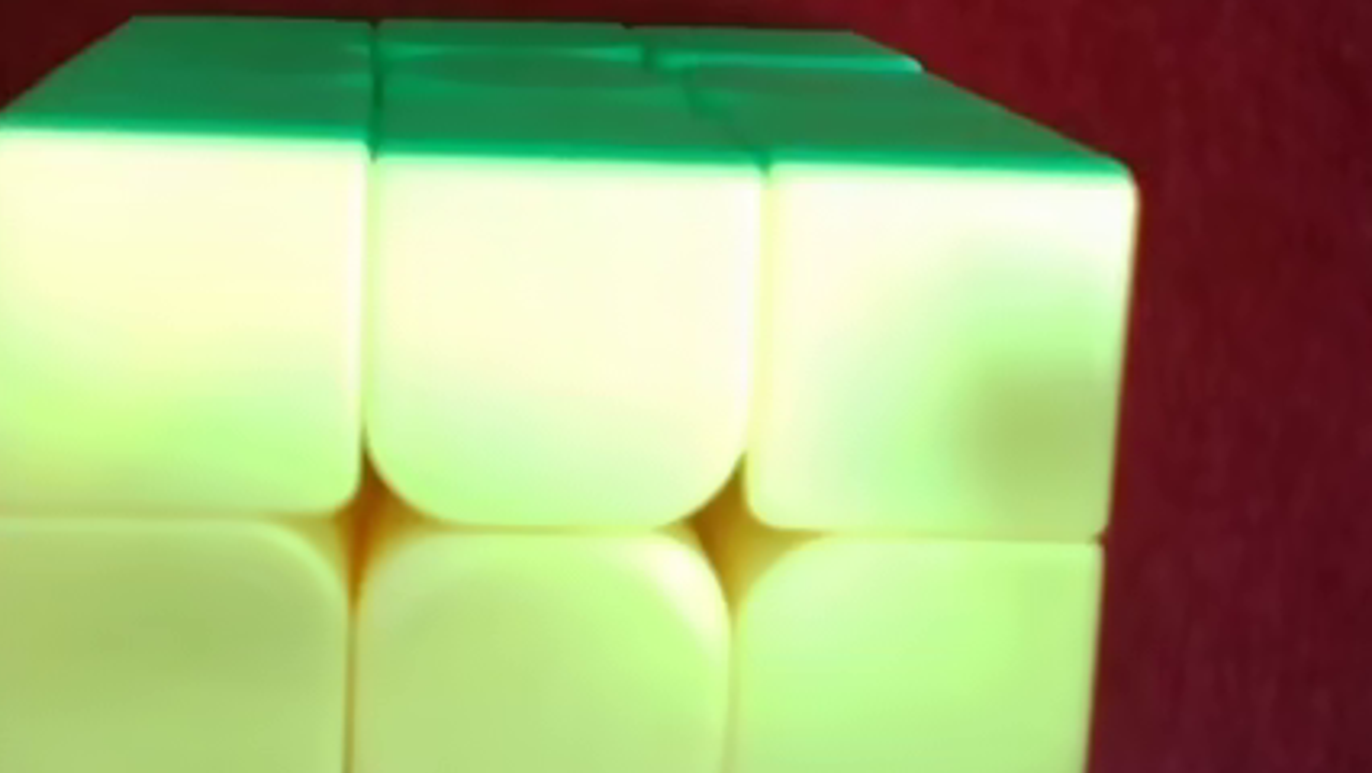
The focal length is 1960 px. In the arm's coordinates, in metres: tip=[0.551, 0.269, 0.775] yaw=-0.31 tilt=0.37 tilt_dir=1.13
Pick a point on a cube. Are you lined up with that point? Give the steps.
Cube: at (542, 487)
Going straight down, the gripper lands at: (611, 592)
Error right in the image ≈ -0.005 m
Error up in the image ≈ 0.011 m
Image right, in the arm's axes = (cos(yaw), sin(yaw)) = (cos(-0.31), sin(-0.31)) = (0.952, -0.305)
Image up, in the arm's axes = (-sin(yaw), cos(yaw)) = (0.305, 0.952)
Move = error right · image right + error up · image up = -0.005 · (0.952, -0.305) + 0.011 · (0.305, 0.952) = (-0.001, 0.012) m
Target = tip + move = (0.551, 0.269) + (-0.001, 0.012) = (0.550, 0.281) m
Distance to move = √((-0.001)² + 0.012²) = 0.012 m
Lined up (within 0.02 m)? 0.012 < 0.02, so yes
